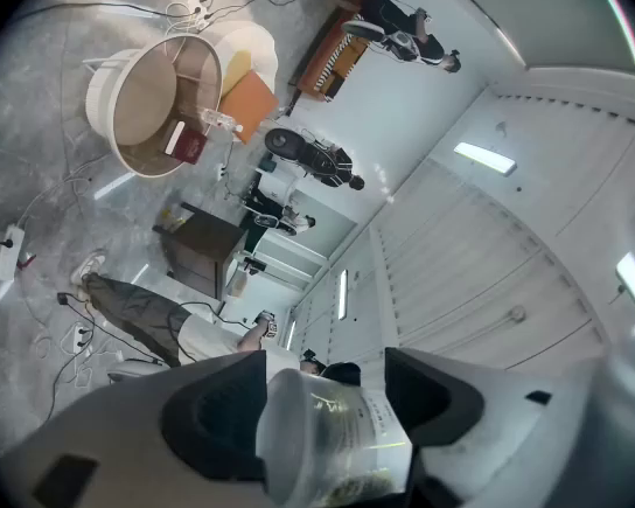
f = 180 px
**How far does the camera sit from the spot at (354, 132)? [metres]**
2.96 m.

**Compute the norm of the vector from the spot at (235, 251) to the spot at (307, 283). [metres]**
4.70 m.

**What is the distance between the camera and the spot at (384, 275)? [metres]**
2.85 m.

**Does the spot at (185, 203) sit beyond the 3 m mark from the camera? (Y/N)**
N.

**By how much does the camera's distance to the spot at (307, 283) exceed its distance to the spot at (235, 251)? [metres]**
4.56 m.

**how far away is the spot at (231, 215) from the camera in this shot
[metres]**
3.12 m.

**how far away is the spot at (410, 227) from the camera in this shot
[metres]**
2.88 m.

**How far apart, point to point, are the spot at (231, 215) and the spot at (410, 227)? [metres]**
3.27 m.

